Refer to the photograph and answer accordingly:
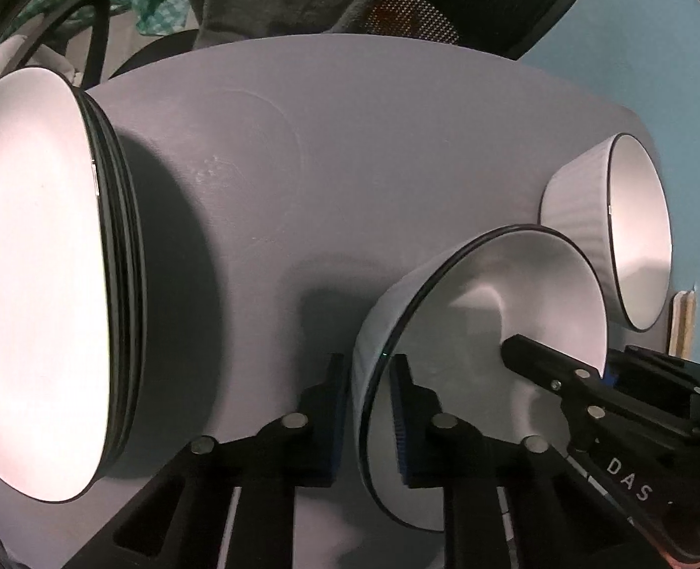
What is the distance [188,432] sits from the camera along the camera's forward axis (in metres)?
0.112

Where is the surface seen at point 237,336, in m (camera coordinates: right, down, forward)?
(-0.046, 0.021, 0.116)

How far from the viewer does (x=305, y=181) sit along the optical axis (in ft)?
0.386

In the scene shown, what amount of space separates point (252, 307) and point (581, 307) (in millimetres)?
133

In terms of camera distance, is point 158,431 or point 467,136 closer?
point 158,431

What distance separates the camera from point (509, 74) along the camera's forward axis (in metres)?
0.139

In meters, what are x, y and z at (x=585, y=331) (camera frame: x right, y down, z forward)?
(0.098, 0.020, 0.098)

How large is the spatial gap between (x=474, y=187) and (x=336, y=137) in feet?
0.234

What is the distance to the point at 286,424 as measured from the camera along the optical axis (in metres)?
0.076

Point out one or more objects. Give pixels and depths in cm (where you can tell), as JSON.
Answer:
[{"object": "grey table", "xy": [348, 147], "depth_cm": 12.0}, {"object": "blue wall", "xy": [640, 38]}]

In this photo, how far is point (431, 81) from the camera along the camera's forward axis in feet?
0.418

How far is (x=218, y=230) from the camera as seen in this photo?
11.1 centimetres

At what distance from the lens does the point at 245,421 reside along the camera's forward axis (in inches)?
4.64

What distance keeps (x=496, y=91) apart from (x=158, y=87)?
18.1cm

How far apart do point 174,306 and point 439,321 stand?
113 mm

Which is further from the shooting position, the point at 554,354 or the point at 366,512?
the point at 366,512

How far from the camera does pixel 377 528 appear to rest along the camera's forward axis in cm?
13.8

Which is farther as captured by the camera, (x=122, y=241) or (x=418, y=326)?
(x=418, y=326)
